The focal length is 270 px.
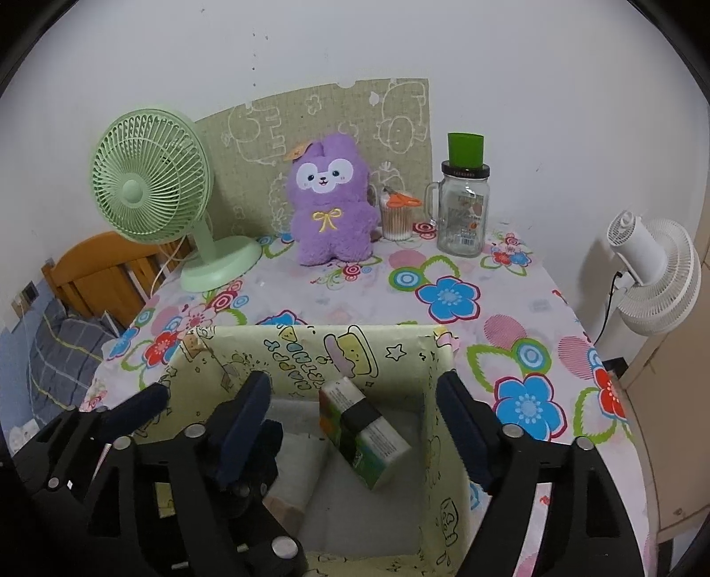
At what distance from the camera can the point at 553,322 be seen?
268 millimetres

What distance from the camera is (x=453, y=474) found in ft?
0.341

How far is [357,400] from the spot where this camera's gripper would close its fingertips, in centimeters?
5.1

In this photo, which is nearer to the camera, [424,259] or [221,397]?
[221,397]

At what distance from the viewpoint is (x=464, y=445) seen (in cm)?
7.8

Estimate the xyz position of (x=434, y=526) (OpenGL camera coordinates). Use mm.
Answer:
(46, -125, -111)

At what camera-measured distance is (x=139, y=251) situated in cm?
54.2

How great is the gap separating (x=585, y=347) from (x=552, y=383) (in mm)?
80

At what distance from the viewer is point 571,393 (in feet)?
0.644

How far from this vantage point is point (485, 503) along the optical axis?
0.473ft

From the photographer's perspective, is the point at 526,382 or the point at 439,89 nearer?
the point at 526,382

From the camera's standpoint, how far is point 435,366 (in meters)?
0.158

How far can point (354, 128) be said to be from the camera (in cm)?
40.4

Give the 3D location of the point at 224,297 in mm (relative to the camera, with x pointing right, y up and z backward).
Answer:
(-201, 10, -395)

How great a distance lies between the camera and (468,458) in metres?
0.073

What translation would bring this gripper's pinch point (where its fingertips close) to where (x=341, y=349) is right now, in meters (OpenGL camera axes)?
(-0.009, 0.007, -0.050)

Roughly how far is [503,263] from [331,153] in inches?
12.66

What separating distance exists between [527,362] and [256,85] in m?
0.581

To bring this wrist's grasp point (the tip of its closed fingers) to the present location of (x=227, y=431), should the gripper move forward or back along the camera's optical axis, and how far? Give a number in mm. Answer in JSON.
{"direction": "back", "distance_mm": 57}

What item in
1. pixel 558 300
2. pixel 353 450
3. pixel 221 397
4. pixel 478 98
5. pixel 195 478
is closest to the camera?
pixel 195 478

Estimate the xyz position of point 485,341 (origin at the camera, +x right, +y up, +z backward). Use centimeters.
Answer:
(14.2, -4.0, -26.7)

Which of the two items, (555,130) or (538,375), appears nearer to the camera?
(538,375)

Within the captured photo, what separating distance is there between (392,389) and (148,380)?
309mm

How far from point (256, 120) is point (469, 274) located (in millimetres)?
450

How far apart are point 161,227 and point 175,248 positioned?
26.1 centimetres

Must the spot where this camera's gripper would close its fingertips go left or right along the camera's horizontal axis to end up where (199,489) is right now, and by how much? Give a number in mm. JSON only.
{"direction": "left", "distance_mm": 40}

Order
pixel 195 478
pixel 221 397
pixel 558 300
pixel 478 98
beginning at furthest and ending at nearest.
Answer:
1. pixel 478 98
2. pixel 558 300
3. pixel 221 397
4. pixel 195 478
